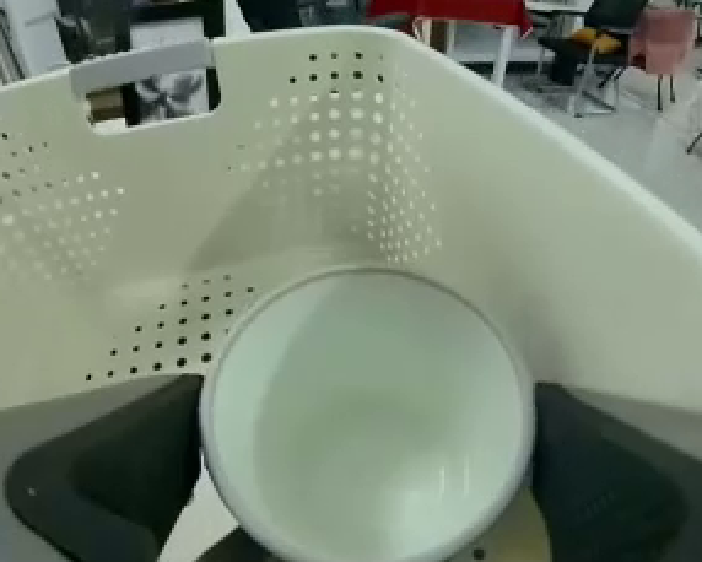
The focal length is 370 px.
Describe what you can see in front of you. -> A pale cup is held between two dark gripper fingers, and it looks empty. Around it is a large cream-coloured basket with patterns of small holes and a grey handle. Beyond the basket is a room with chairs, a red covering over a table and a light floor.
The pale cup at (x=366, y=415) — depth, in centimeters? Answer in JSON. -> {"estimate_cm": 8.9}
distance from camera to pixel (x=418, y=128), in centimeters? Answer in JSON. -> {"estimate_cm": 14.9}
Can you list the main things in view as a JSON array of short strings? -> ["pale cup", "cream basket with holes", "dark gripper fingers", "chairs", "red-covered table", "black-and-white picture", "light floor"]
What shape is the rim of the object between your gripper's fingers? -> Its rim is round.
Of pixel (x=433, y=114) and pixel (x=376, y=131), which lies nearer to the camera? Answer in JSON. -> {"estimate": "pixel (x=433, y=114)"}
